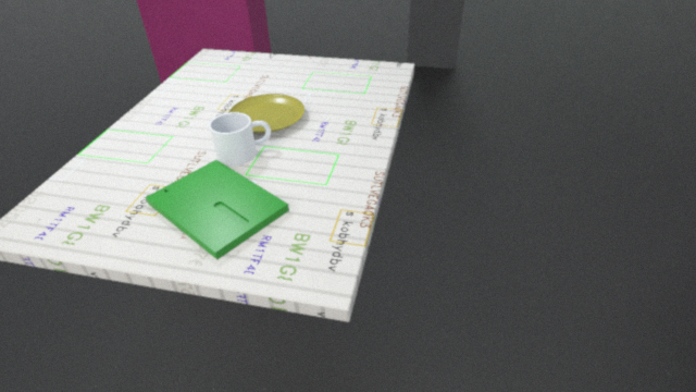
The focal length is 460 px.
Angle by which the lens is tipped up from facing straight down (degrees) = 51
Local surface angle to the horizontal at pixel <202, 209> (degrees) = 0
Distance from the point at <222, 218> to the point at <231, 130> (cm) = 25
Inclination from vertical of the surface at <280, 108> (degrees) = 89
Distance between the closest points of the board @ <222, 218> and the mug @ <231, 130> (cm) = 1
